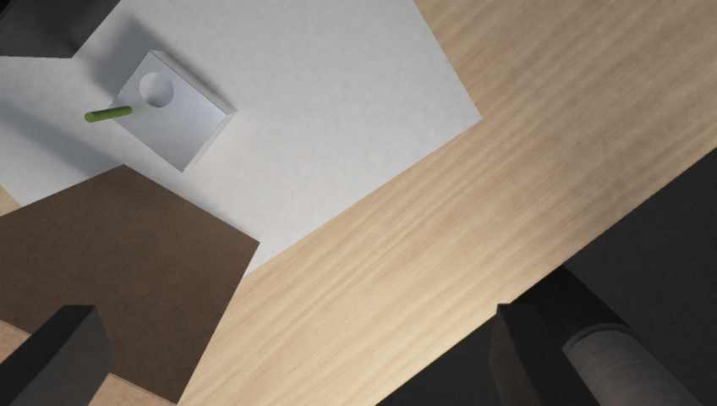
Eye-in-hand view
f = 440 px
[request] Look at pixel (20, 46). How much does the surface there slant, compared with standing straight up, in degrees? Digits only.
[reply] 0
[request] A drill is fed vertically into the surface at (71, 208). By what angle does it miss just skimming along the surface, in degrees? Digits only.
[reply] 0
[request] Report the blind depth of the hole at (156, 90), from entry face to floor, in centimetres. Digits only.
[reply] 1.0
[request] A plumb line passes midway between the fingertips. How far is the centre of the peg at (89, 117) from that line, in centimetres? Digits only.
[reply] 16.2
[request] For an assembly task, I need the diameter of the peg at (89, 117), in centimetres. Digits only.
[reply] 0.7
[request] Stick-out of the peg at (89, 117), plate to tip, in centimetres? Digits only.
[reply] 5.3
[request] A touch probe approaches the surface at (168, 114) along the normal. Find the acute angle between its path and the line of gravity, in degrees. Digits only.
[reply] 0
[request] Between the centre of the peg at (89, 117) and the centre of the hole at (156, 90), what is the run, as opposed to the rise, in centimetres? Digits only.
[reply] 2.8
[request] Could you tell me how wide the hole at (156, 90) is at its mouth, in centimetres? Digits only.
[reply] 2.6
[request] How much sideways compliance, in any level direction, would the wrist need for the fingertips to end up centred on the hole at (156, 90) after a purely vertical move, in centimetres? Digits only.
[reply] 14.3
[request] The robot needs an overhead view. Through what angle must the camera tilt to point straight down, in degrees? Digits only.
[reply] 17
